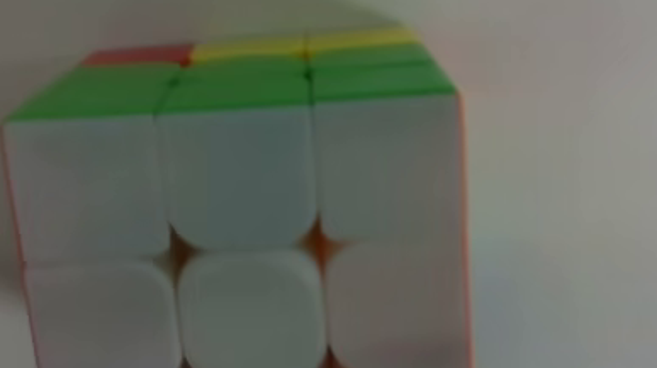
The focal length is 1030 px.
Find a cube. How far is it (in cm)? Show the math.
Location: (245, 311)
Endpoints: (26, 293), (466, 257)
Size in the image = √((466 − 26)² + (293 − 257)²) = 441 px
Actual size ≈ 5.5 cm
Distance = focal length × actual size / size in the image = 1030 × 5.5 / 441 = 12.8 cm
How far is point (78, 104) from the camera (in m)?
0.132
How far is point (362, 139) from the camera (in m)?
0.125
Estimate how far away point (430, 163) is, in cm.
12.6
